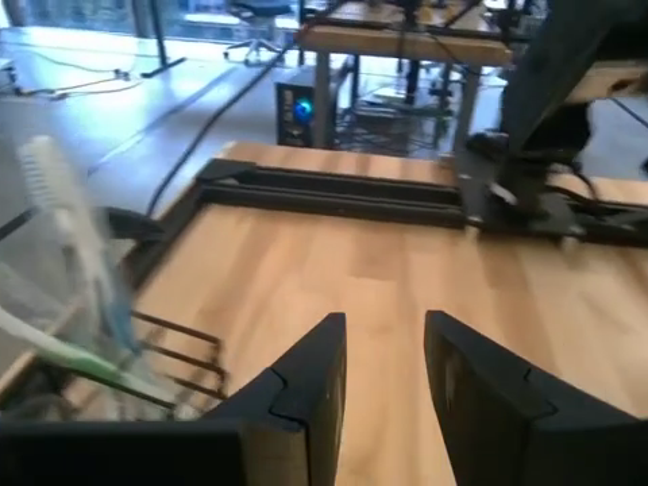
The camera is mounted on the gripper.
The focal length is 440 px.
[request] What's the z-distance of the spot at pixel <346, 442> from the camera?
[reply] 27.8 centimeters.
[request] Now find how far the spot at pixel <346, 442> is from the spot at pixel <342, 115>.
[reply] 253.8 centimeters.
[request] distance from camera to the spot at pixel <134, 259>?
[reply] 41.2 centimeters.
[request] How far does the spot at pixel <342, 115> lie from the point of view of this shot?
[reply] 265.0 centimeters.
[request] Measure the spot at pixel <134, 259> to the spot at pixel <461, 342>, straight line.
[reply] 38.4 centimeters.
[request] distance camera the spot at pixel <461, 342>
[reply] 8.4 centimeters.
